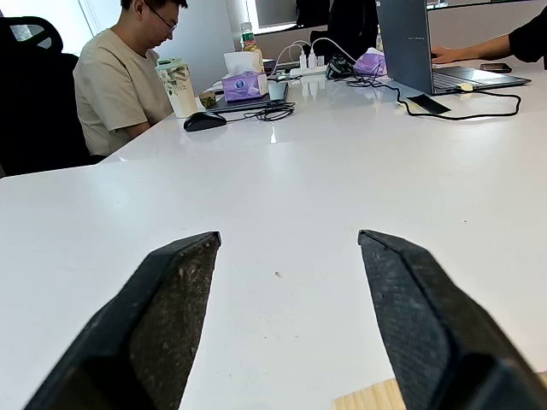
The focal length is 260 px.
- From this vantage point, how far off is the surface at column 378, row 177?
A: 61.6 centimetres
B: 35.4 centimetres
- B
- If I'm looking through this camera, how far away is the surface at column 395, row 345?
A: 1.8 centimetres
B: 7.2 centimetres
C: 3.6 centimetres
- B
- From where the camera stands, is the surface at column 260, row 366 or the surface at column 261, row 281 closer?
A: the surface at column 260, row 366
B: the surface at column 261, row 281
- A
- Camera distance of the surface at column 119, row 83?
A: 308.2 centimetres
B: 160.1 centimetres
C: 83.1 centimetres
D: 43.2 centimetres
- C
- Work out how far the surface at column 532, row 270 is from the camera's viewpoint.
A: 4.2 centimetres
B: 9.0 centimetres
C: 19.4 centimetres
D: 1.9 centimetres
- C
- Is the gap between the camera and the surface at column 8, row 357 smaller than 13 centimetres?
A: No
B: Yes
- A
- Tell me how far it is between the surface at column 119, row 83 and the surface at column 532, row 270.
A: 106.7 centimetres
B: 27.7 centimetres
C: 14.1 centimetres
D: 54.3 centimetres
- A
